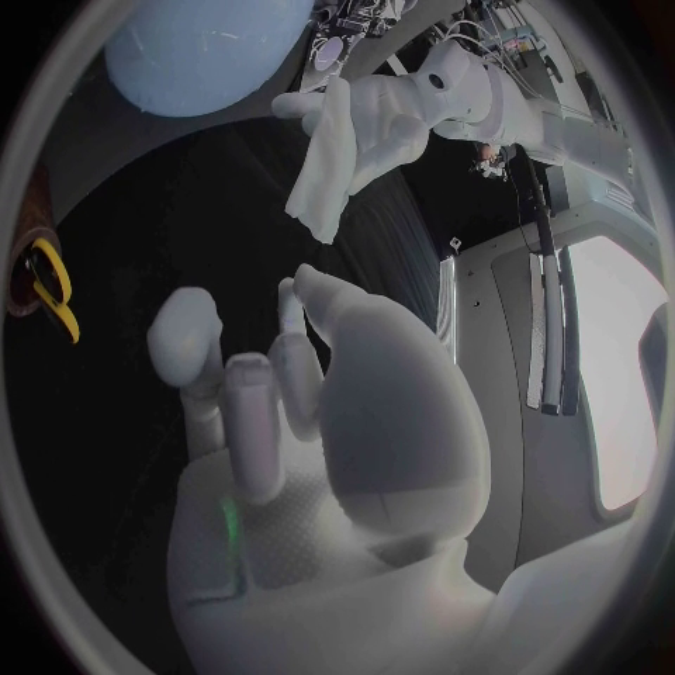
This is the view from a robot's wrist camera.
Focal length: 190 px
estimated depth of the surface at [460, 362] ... 141.8cm
